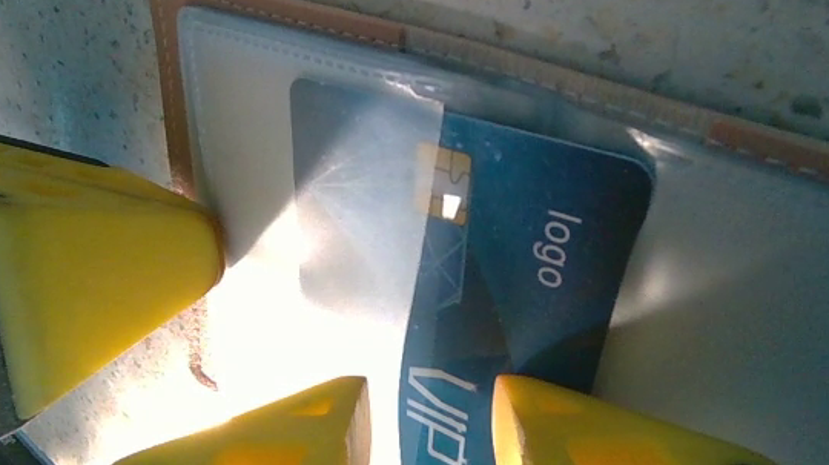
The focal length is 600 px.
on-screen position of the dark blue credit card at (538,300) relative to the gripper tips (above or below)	above
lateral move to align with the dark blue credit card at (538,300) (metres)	0.014 right
